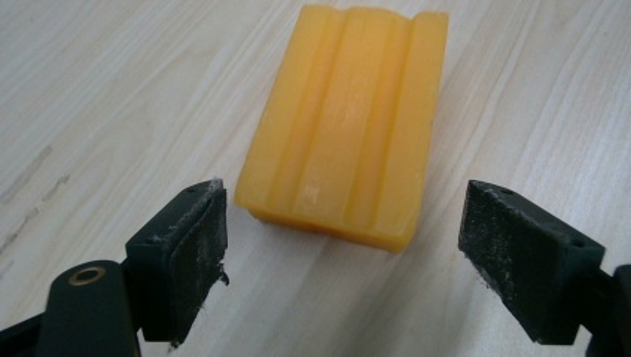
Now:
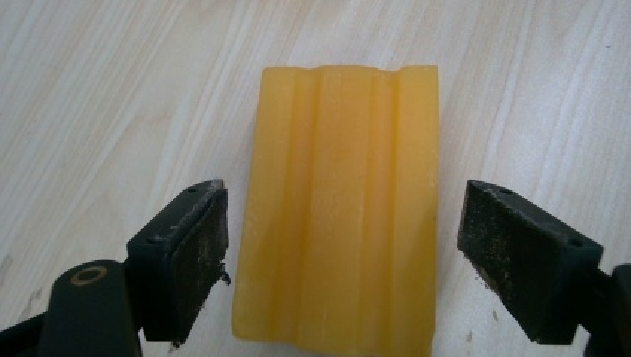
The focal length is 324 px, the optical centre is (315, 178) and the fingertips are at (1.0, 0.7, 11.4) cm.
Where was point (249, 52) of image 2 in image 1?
[291, 12]
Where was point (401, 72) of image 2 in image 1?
[416, 18]
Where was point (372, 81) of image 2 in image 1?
[391, 26]
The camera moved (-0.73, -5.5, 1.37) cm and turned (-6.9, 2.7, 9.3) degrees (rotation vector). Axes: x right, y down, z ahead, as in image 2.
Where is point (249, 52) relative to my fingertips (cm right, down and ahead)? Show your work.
In image 1: (291, 12)
Lens distortion: small
Without the rotation = (291, 12) rotated by (6.9, -2.7, -9.3) degrees = (241, -34)
Parallax in y = -34 − 52 = -86 px
Pixels from centre = -34 − 178 = -212 px
Depth = (focal length × move down − pixels from centre × move ahead) ÷ parallax = (324 × (-5.5) − (-212) × 1.37) ÷ (-86) = (-1782 − (-290.44)) ÷ (-86) = -1491.56 ÷ (-86) = 17.3 cm
Right of the camera = (x − centre x) × depth ÷ focal length = (249 − 315) × 17.3 ÷ 324 = -3.5 cm
Down from the camera = (y − centre y) × depth ÷ focal length = (52 − 178) × 17.3 ÷ 324 = -6.7 cm
Offset = (right, down, depth) − fingertips = (-3.5, -6.7, 17.3) − (1.0, 0.7, 11.4) = (-4.5, -7.4, 5.9) cm
Would the fingertips close on that exact spot? no
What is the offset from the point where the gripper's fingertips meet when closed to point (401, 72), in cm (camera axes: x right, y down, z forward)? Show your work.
In image 1: (416, 18)
Lens distortion: small
Without the rotation = (416, 18) rotated by (6.9, -2.7, -9.3) degrees = (374, -46)
Parallax in y = -46 − 72 = -118 px
Pixels from centre = -46 − 178 = -224 px
Depth = (focal length × move down − pixels from centre × move ahead) ÷ parallax = (324 × (-5.5) − (-224) × 1.37) ÷ (-118) = (-1782 − (-306.88)) ÷ (-118) = -1475.12 ÷ (-118) = 12.5 cm
Right of the camera = (x − centre x) × depth ÷ focal length = (401 − 315) × 12.5 ÷ 324 = 3.3 cm
Down from the camera = (y − centre y) × depth ÷ focal length = (72 − 178) × 12.5 ÷ 324 = -4.1 cm
Offset = (right, down, depth) − fingertips = (3.3, -4.1, 12.5) − (1.0, 0.7, 11.4) = (2.3, -4.8, 1.1) cm
Would the fingertips close on that exact spot? no
